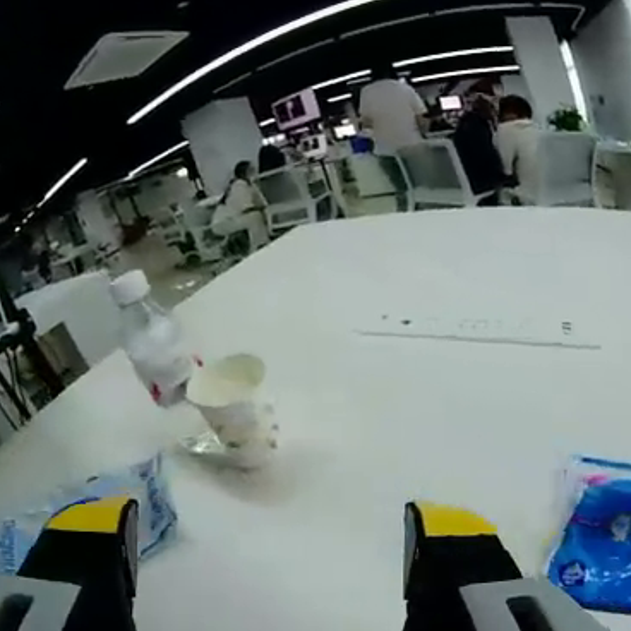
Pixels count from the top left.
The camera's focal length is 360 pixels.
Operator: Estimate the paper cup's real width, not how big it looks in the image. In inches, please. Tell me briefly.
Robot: 2.0 inches
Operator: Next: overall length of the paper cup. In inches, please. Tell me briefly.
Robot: About 3.6 inches, I think.
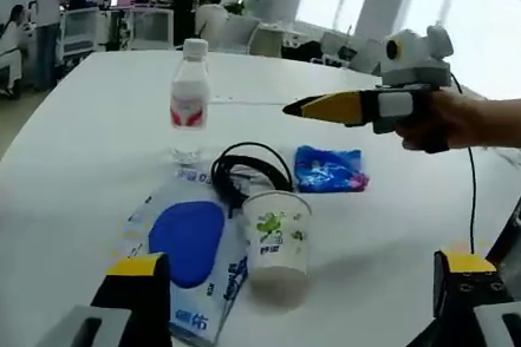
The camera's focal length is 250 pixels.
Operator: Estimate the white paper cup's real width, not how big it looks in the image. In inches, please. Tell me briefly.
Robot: 2.2 inches
